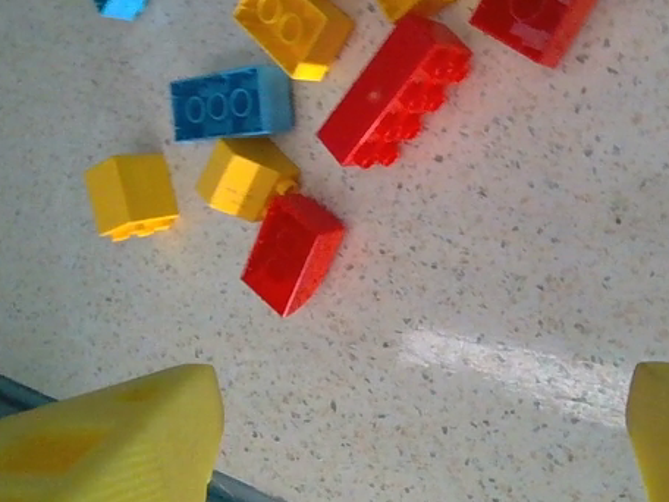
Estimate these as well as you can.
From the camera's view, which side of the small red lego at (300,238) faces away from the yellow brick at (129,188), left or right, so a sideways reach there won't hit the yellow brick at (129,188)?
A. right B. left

A.

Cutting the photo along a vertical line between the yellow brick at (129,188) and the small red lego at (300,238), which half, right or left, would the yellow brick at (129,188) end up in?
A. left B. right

A.

